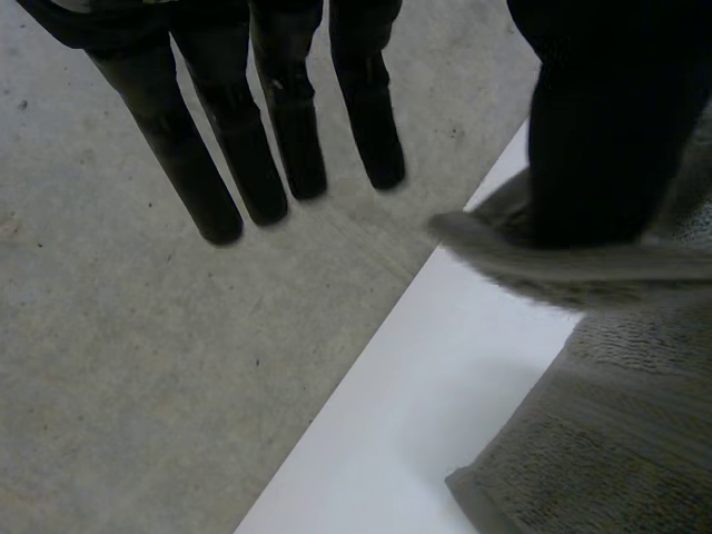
1. Is the distance from the camera to point (362, 279) greater than the distance to point (419, 378)?
1. No 2. Yes
2
2. how far between point (419, 378) and point (293, 304)
1. 13.7cm 2. 37.1cm 3. 22.6cm
3
3. What's the camera's distance to point (5, 115)?
1. 26.6cm 2. 48.3cm
2
4. What depth does the camera see point (13, 158) at?
1. 69.1cm 2. 48.3cm
2
5. Please give distance of point (362, 279) from point (13, 158).
1. 11.3cm 2. 21.9cm 3. 42.4cm 4. 82.4cm
3
6. How far is point (126, 510) from where the picture was taken?
1. 78.5cm 2. 126.0cm 3. 48.9cm 4. 202.3cm
3
